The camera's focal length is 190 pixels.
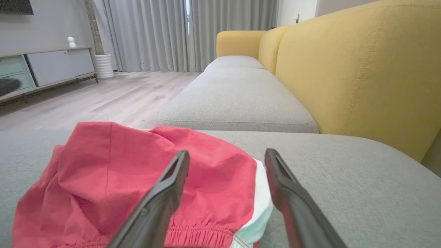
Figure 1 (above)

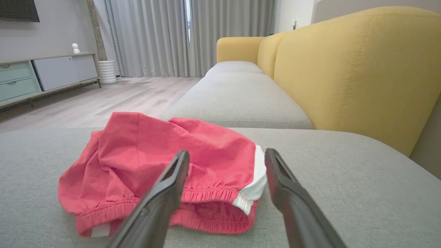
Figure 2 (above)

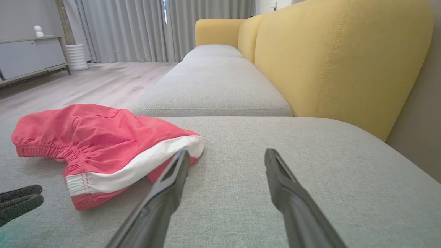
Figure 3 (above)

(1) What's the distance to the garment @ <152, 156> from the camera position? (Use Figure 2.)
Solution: 0.25 m
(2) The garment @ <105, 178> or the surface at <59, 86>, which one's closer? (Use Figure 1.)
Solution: the garment @ <105, 178>
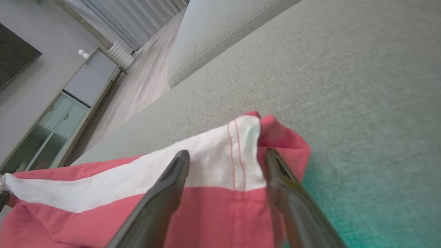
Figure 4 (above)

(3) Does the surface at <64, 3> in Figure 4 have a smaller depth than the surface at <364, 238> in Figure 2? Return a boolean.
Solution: false
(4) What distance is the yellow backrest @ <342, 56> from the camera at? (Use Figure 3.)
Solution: 0.50 m
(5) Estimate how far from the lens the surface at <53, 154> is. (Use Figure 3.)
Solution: 0.24 m
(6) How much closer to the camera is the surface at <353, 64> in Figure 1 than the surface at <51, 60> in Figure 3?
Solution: 1.80 m
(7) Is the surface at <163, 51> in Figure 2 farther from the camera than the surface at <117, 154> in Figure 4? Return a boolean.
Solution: true
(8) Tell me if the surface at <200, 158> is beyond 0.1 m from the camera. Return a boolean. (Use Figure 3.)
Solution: true
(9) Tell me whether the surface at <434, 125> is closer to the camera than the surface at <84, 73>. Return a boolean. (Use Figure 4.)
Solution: true
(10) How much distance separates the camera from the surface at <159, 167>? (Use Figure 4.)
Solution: 0.12 m
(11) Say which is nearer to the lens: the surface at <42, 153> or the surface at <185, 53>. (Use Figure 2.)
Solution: the surface at <42, 153>
